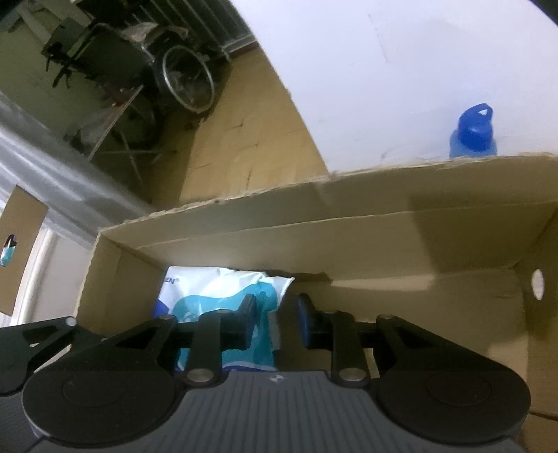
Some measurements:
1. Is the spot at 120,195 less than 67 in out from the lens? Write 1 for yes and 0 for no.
1
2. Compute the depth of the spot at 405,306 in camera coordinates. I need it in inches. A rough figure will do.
I'd estimate 6 in.
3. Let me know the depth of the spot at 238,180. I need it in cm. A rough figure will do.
104 cm.
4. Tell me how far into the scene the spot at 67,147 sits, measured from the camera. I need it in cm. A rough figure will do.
The camera is 63 cm from the spot at 67,147.
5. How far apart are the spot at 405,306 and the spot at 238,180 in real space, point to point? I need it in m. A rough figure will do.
Best guess: 0.97 m.
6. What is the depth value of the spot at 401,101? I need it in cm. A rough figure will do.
Approximately 46 cm.
